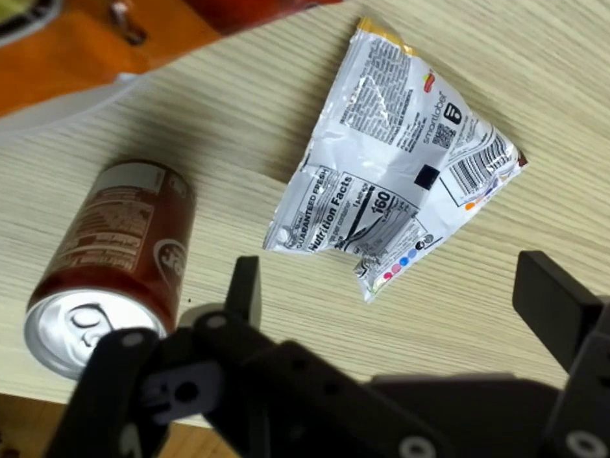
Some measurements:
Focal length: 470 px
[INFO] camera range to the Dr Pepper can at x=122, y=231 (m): 0.20
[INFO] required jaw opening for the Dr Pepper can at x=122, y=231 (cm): 6
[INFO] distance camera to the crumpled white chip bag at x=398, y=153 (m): 0.24
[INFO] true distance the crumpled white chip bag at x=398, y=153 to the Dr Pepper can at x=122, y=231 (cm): 14
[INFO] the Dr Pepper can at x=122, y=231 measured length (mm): 112
